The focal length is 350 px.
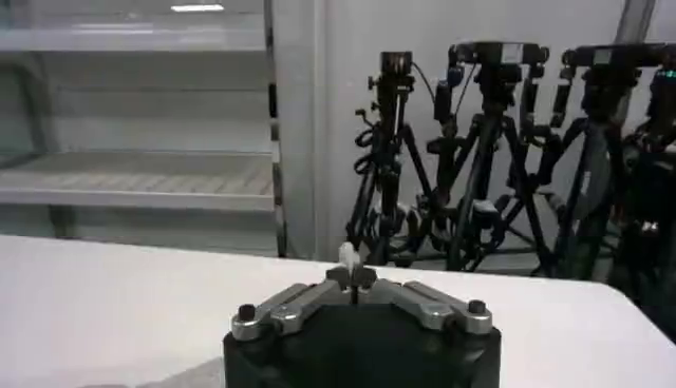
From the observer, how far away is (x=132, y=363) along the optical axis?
30.6 centimetres

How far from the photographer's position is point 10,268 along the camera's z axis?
446mm

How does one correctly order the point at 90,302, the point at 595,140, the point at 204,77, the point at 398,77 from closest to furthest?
1. the point at 90,302
2. the point at 398,77
3. the point at 595,140
4. the point at 204,77

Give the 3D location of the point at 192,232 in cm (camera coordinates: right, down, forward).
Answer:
(-54.0, 11.4, 125.9)

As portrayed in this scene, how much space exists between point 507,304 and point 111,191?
3.012ft

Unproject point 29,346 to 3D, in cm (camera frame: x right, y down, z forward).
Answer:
(-29.3, 13.6, 32.4)

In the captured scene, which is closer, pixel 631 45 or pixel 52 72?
pixel 631 45

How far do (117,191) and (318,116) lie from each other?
0.647 m

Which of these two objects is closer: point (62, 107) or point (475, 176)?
point (475, 176)

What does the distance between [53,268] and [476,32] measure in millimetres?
1308

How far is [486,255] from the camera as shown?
3.703ft

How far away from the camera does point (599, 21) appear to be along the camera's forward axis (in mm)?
1172

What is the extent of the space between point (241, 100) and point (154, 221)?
0.543 m

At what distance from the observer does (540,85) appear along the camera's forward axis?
123.5 centimetres

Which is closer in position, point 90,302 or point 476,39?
point 90,302

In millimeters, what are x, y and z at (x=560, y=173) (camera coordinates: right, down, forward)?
(788, -99, 1255)

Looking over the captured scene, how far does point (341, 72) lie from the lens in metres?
1.241

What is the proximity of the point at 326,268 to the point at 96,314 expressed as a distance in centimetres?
25.5

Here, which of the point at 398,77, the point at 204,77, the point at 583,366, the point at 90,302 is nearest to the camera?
the point at 583,366

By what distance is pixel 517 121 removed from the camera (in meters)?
1.060

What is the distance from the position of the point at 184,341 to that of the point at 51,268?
25.7 centimetres

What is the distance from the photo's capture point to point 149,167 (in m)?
1.084

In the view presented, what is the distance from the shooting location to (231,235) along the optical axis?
125.1cm
